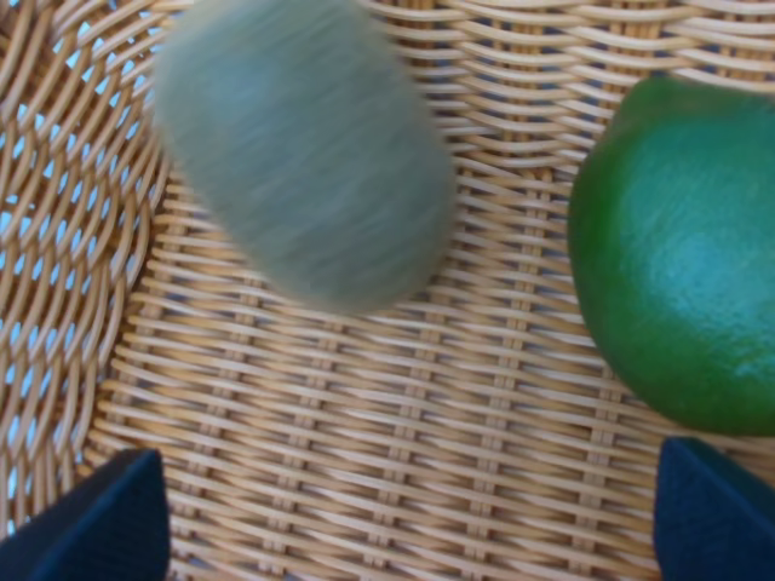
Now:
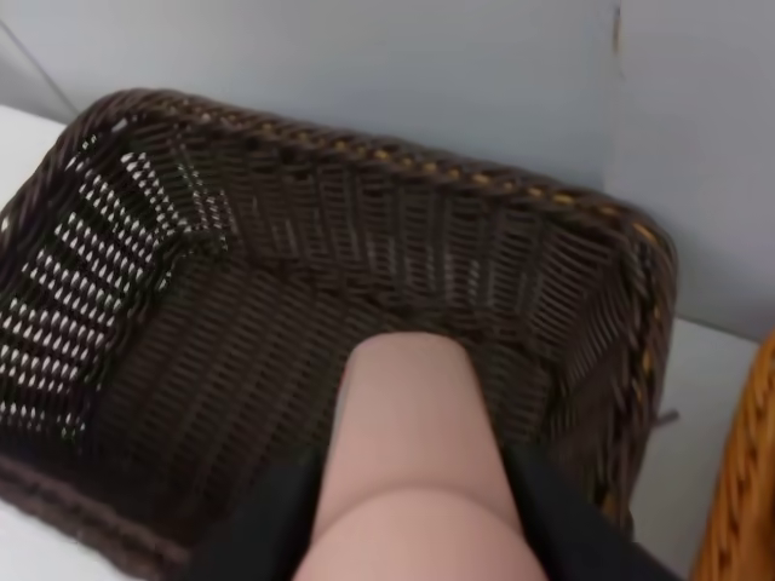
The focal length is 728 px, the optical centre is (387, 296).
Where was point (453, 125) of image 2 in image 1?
out of view
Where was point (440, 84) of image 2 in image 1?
out of view
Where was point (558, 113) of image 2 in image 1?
out of view
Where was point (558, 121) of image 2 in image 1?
out of view
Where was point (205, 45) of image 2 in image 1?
out of view
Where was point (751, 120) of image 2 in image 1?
out of view
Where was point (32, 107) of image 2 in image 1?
out of view
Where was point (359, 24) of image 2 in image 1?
out of view
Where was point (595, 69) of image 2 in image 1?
out of view
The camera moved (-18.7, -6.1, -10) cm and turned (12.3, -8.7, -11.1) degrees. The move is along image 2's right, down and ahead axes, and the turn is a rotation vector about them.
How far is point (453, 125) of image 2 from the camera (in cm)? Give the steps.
Match in image 1: out of view, so can't triangulate
Estimated depth ~ 38.0 cm
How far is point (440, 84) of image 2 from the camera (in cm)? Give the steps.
Match in image 1: out of view, so can't triangulate
Estimated depth ~ 36.0 cm
